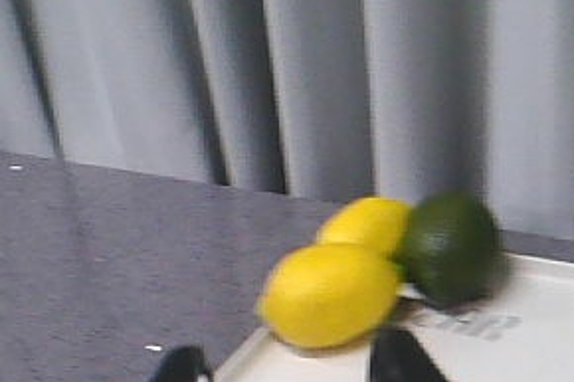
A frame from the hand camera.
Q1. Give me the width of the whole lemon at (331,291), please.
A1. 8.5 cm

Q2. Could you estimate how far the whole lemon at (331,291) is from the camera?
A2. 59.7 cm

